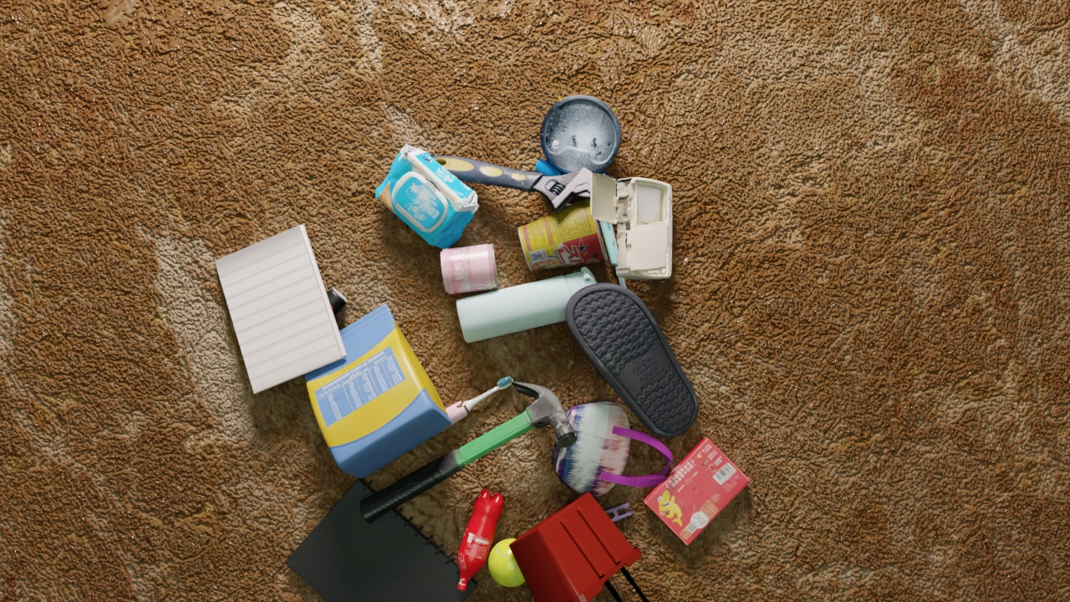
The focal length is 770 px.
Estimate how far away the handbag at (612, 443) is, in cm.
110.5
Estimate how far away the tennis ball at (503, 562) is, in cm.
108.9
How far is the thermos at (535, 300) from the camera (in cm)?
110.7
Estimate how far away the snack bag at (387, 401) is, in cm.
108.8
